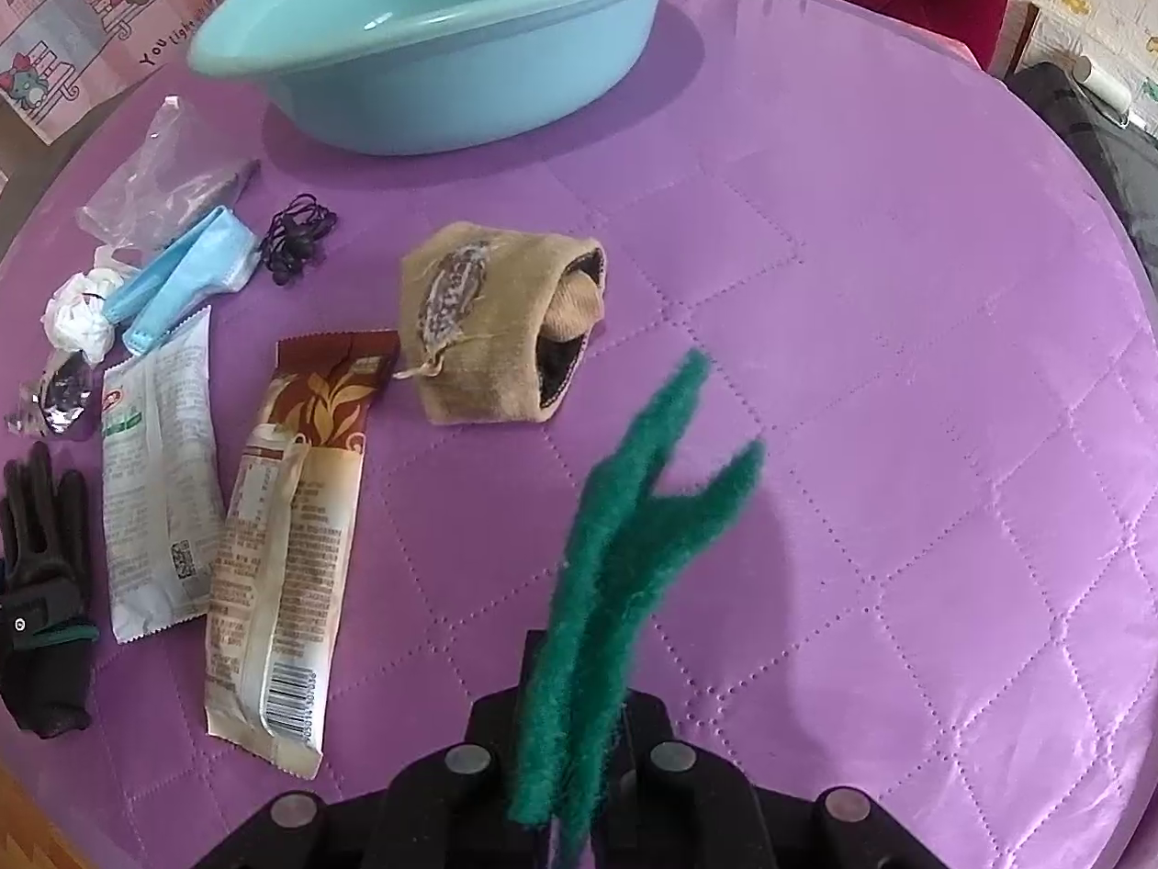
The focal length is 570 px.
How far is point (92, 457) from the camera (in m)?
0.21
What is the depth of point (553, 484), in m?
0.18
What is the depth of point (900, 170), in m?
0.20
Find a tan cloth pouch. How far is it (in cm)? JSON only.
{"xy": [497, 310], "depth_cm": 15.9}
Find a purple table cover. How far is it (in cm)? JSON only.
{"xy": [977, 600], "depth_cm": 14.8}
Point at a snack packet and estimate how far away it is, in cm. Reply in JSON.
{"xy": [293, 504], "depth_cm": 17.7}
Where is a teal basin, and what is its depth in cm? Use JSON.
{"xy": [466, 19], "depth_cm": 13.2}
